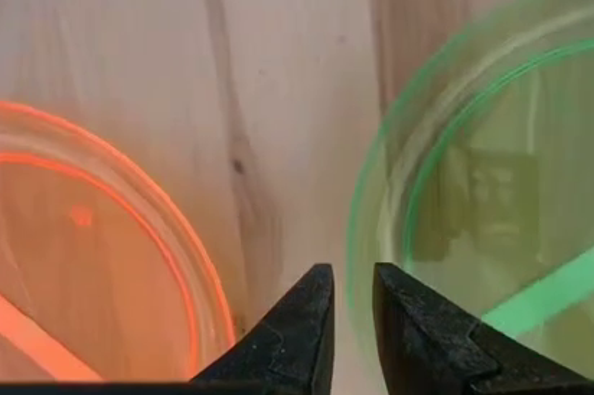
1. Stitching this image onto the left end of a panorama, would the green plate at pixel (583, 169) sit nearer the stitch line than the far edge?
Yes.
2. Pushing it toward the image centre, which direction does the green plate at pixel (583, 169) go: right or left?
Left.
